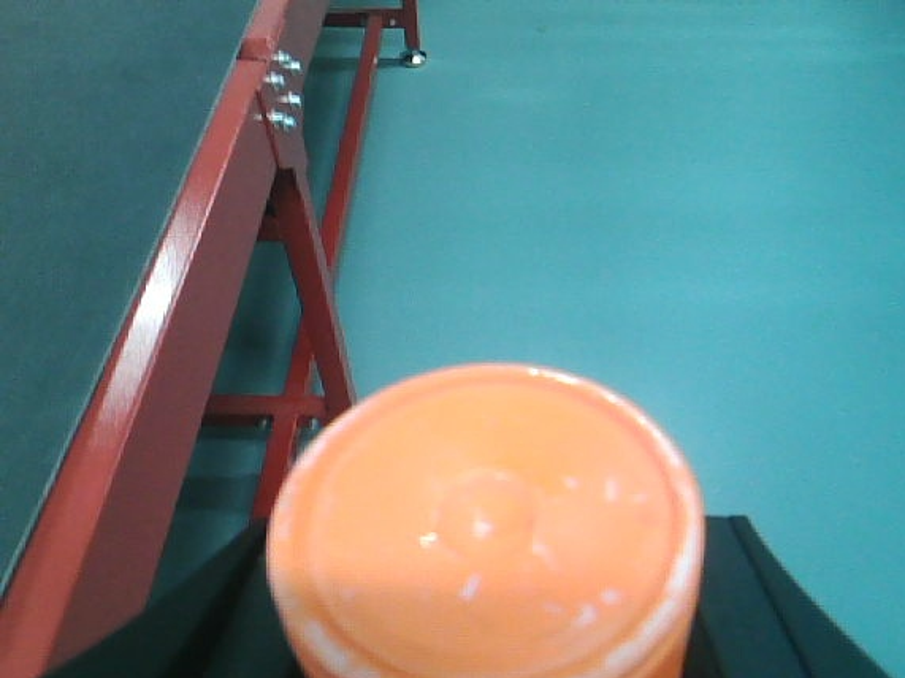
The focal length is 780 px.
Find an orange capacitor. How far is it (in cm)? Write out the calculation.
Pixel: (484, 531)
Edge pixels: (267, 562), (702, 562)
Apparent size = 702 - 267 = 435 px
Actual size ≈ 5.2 cm
Distance = focal length * actual size / apparent size = 780 * 5.2 / 435 = 9.3 cm
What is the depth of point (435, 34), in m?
2.44
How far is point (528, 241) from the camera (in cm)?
176.0
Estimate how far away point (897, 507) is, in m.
1.31
